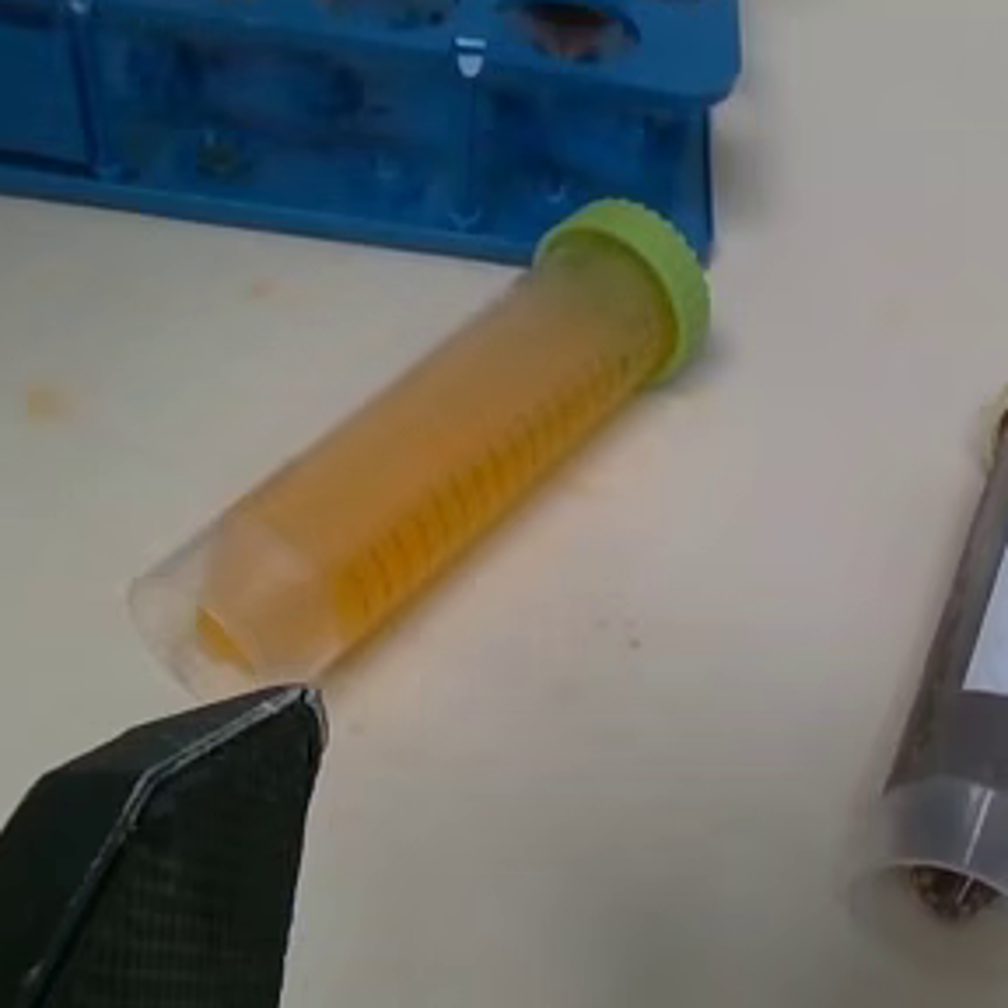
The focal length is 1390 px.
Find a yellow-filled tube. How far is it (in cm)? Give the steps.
Location: (386, 502)
Edges: (379, 397), (487, 526)
Apparent size = √((487 − 379)² + (526 − 397)²) = 168 px
Physical size ≈ 2.8 cm
Depth = focal length × physical size ÷ apparent size = 1390 × 2.8 ÷ 168 = 23.2 cm
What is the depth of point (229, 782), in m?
0.082
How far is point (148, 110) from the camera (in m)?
0.278
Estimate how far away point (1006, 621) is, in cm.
22.2
